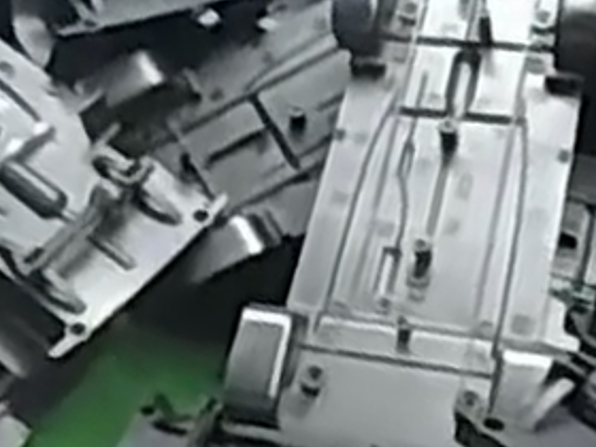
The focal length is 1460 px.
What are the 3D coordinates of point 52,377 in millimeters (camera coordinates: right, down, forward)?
(-71, 45, 424)

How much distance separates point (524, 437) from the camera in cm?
32.0

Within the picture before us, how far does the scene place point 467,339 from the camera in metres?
0.388

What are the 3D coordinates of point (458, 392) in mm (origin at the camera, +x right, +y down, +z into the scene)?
(40, 42, 376)

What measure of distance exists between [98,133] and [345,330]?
10.4 cm

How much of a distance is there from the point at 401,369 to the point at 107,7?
15.3 centimetres

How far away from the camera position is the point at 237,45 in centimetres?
48.9

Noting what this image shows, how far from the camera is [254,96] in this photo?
47.1 cm

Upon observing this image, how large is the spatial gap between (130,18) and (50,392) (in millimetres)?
121

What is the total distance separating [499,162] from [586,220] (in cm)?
4.2

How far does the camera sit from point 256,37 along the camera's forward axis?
0.489m

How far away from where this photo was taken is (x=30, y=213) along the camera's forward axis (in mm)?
428

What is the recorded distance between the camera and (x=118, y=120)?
1.476 ft

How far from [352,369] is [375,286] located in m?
0.027

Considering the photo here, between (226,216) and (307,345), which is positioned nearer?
(307,345)

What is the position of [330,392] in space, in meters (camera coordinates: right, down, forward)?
(0.008, 0.044, 0.384)

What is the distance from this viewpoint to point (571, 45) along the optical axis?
425mm

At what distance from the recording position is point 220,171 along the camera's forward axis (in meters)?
0.463

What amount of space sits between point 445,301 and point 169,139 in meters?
0.115
